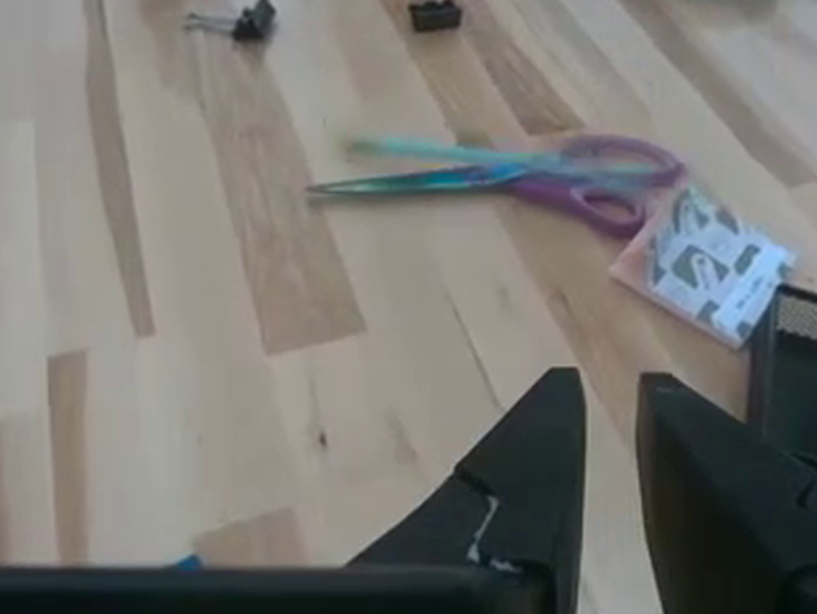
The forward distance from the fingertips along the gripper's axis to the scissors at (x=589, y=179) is 14.3 in.
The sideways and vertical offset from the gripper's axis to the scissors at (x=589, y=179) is 0.8 in to the right and 2.6 in down.
